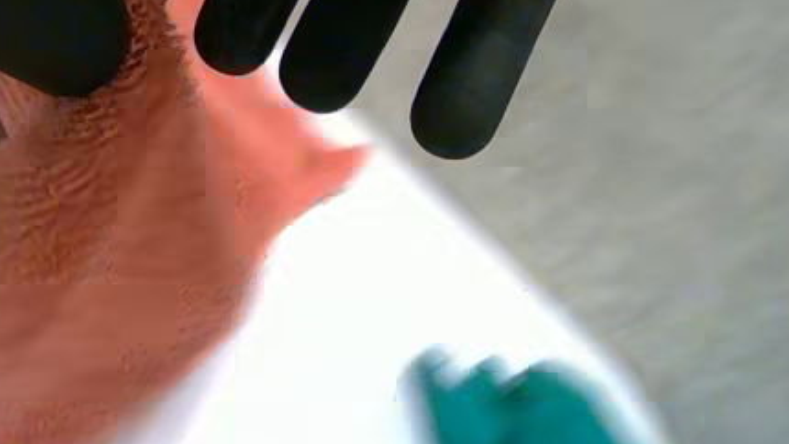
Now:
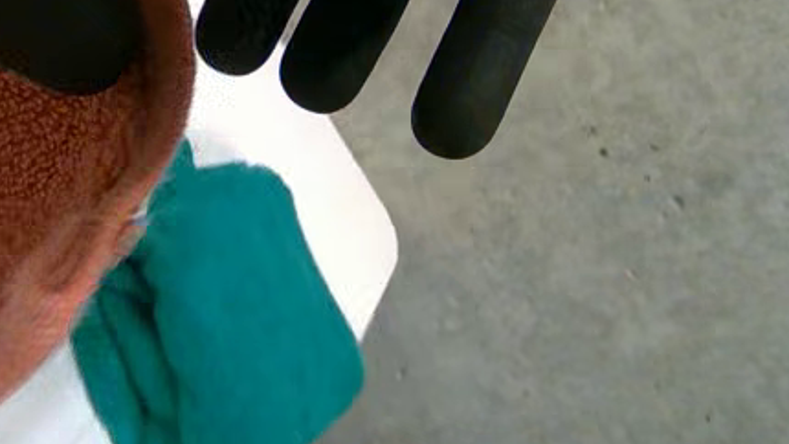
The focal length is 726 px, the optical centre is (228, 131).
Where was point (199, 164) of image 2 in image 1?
[446, 386]
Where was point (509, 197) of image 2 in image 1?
[775, 309]
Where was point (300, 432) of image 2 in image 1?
out of view
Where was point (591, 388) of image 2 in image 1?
out of view
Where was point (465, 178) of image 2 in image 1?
[705, 298]
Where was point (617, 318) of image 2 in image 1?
out of view
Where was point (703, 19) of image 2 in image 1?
out of view
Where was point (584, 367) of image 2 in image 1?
out of view
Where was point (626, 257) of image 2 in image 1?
out of view
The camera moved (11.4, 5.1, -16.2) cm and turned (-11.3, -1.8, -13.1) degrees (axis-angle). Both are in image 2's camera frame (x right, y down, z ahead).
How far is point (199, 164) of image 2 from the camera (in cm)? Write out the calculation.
Match in image 1: (446, 386)
Lens distortion: small
Corrected for the turn = (446, 386) rotated by (11.3, 1.8, 13.1) degrees = (414, 279)
Shift in x = 414 - 199 = 215 px
Pixels from centre = 414 - 228 = 186 px
Depth = (focal length * move right - pixels from centre * move ahead) / shift = (726 * 11.4 - 186 * (-16.2)) / 215 = (8276.4 - (-3013.2)) / 215 = 11289.6 / 215 = 52.5 cm
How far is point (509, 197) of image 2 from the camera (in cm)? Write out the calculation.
Match in image 1: (775, 309)
Lens distortion: too large to triangulate
Depth by eye ~ 68.8 cm
